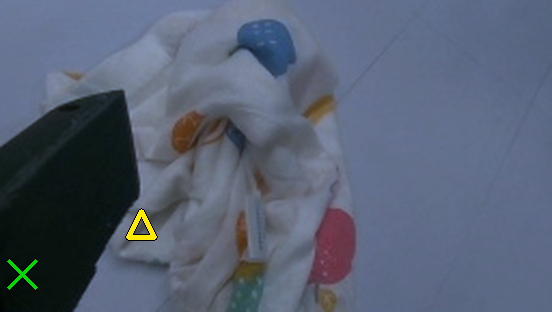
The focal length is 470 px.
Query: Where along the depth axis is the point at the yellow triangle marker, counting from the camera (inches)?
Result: It's 7.3 inches away.
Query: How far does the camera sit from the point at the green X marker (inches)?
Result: It's roughly 2.5 inches from the lens.
